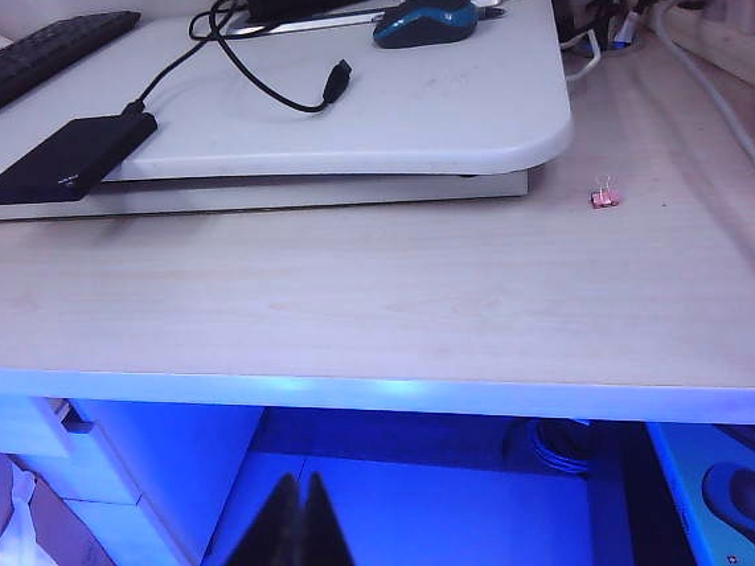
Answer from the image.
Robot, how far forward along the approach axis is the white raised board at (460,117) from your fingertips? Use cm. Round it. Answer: 34
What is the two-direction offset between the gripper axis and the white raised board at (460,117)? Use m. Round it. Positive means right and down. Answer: (0.07, 0.06)
